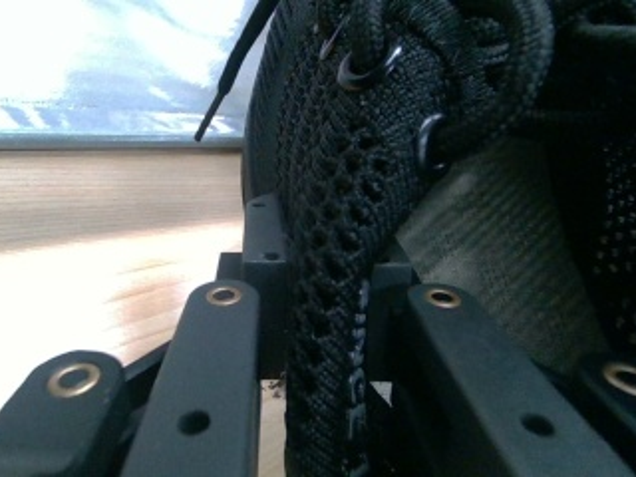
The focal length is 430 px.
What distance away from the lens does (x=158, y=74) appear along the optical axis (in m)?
0.271

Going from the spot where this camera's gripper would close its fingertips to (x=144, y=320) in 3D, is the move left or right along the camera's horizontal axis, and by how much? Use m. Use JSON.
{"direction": "left", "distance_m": 0.074}

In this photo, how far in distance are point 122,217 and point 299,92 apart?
13.7cm

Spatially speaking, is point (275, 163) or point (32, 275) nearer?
point (275, 163)

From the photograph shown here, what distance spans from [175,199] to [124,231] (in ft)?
0.119

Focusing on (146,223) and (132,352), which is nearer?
(132,352)

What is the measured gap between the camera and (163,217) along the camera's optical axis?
0.698 ft

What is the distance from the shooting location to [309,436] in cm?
7.6

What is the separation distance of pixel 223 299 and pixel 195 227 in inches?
5.93

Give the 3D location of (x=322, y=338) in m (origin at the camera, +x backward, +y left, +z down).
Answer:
(-0.077, -0.001, 0.018)

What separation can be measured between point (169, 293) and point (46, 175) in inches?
3.14

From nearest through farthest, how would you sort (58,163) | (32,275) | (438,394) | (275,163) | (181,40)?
1. (438,394)
2. (275,163)
3. (32,275)
4. (58,163)
5. (181,40)

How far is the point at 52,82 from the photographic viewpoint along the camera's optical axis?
21.8cm

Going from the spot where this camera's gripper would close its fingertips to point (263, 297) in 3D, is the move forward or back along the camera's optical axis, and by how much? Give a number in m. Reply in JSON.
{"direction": "back", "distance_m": 0.028}

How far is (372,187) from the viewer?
0.256ft

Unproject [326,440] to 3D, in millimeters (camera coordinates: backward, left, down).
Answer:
(-75, -1, 35)

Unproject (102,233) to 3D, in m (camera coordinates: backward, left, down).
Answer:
(-0.189, 0.099, -0.002)

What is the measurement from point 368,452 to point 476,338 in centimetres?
2.9

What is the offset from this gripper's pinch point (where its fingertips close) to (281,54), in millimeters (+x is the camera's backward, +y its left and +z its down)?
(-1, 10, -56)

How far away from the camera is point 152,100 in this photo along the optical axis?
0.254 m

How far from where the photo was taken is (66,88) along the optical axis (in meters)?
0.221

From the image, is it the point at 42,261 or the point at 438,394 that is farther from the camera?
the point at 42,261

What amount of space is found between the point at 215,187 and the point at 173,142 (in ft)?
0.119

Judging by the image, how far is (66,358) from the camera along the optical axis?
6.0cm

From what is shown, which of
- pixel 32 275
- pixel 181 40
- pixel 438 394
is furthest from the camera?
pixel 181 40

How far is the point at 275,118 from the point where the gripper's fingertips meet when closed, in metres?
0.040

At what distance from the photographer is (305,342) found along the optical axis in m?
0.078
